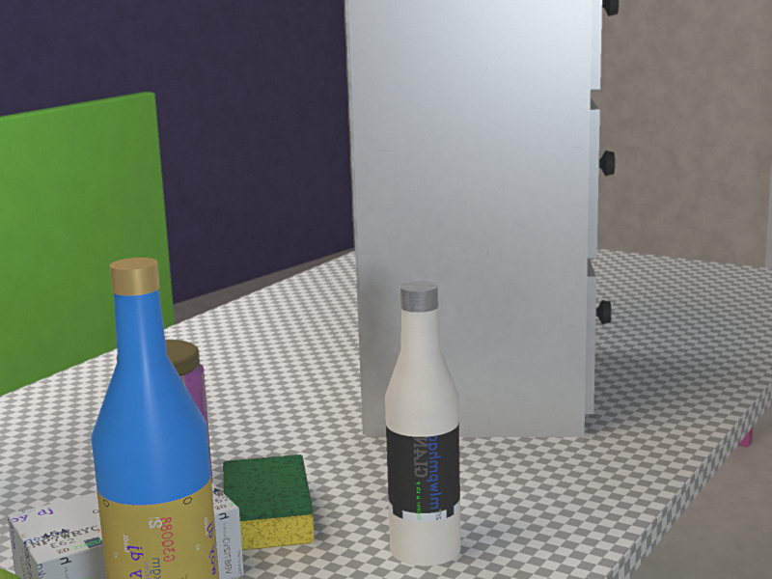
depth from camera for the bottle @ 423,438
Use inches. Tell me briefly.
36.9 inches.
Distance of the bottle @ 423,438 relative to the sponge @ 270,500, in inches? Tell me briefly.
Straight line: 6.5 inches.
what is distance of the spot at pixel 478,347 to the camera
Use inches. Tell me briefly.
46.9 inches, roughly.
